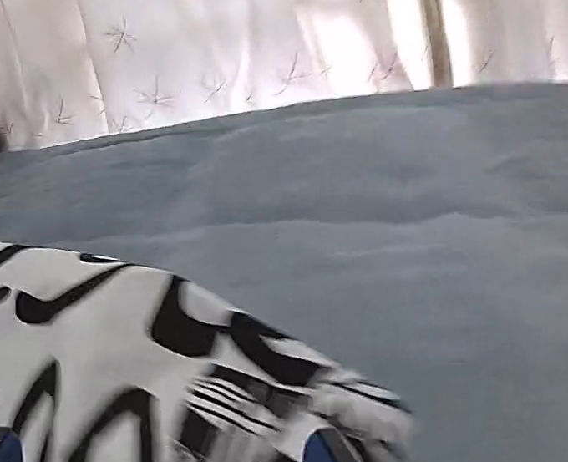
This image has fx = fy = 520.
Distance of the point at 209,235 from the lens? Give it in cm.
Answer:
57.0 centimetres
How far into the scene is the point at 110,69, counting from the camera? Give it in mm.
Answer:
919 millimetres
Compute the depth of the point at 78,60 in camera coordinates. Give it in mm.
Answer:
912 millimetres
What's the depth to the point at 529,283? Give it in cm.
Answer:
42.9 centimetres
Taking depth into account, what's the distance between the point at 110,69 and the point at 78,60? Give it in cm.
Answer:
7.0 centimetres
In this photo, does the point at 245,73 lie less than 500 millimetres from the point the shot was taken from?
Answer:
no
